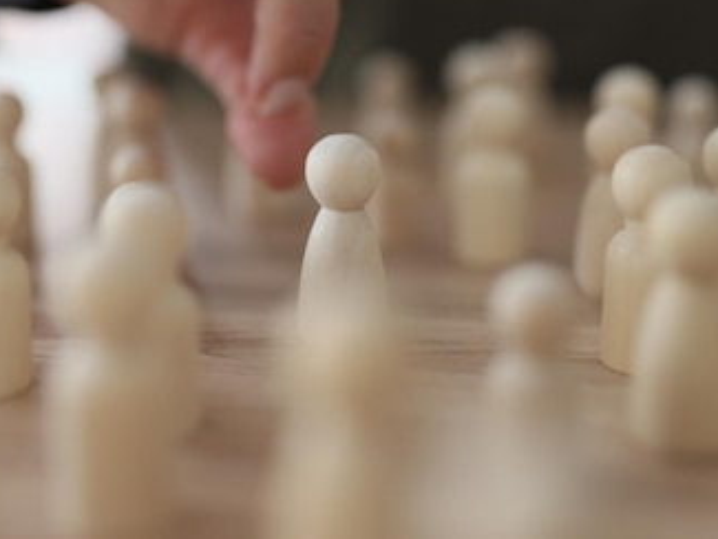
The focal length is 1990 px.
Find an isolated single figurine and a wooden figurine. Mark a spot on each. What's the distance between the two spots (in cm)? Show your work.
Isolated single figurine: pixel (341, 228), depth ≈ 46.0 cm
Wooden figurine: pixel (688, 334), depth ≈ 41.3 cm
Difference in the image plane ≈ 7.4 cm
Depth difference = 46.0 - 41.3 = 4.7 cm
Distance = √(difference in the image plane² + depth difference²) = √(7.4² + 4.7²) = 8.8 cm
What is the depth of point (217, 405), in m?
0.43
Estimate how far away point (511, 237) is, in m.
0.55
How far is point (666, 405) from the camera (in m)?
0.41
